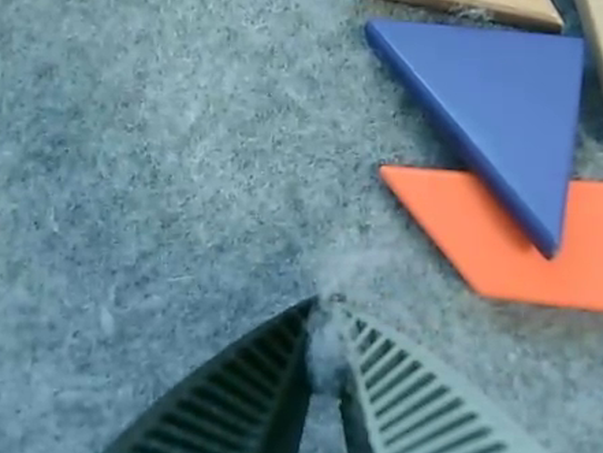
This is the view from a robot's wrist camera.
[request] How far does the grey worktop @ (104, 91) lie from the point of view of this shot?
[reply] 16.2cm
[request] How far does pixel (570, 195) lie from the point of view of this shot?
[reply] 11.7cm
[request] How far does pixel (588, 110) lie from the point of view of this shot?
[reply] 12.6cm
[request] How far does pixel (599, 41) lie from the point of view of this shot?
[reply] 11.9cm
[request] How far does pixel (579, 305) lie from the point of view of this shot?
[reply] 11.5cm
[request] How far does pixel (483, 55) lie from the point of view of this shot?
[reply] 12.4cm
